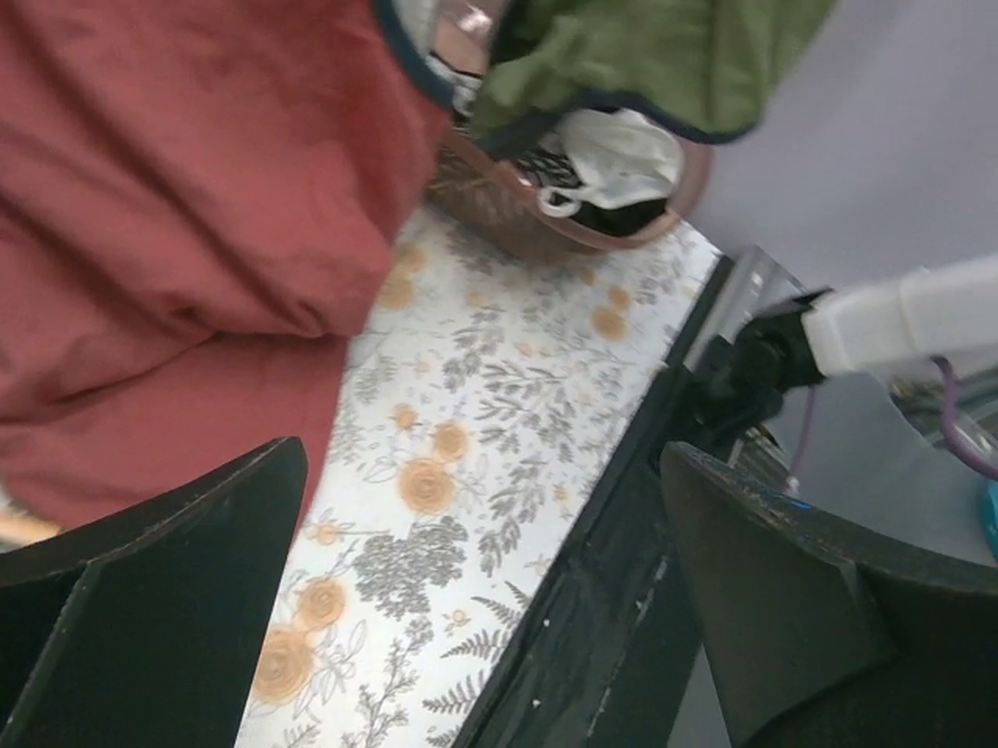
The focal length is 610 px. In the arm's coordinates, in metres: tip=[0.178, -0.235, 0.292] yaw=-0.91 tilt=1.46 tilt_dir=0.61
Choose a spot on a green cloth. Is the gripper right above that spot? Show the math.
Green cloth: at (705, 61)
Going straight down, the gripper lands at: (295, 638)
Gap right in the picture ≈ 0.141 m
Gap up in the picture ≈ 0.283 m
Picture right, in the arm's axes = (cos(yaw), sin(yaw)) = (cos(-0.91), sin(-0.91)) = (0.614, -0.790)
Picture up, in the arm's axes = (-sin(yaw), cos(yaw)) = (0.790, 0.614)
Move = gap right · picture right + gap up · picture up = 0.141 · (0.614, -0.790) + 0.283 · (0.790, 0.614) = (0.310, 0.062) m
Goal = tip + move = (0.178, -0.235) + (0.310, 0.062) = (0.488, -0.173) m
Distance to move = √(0.310² + 0.062²) = 0.316 m
Lined up (within 0.02 m)? 0.316 ≥ 0.02, so no
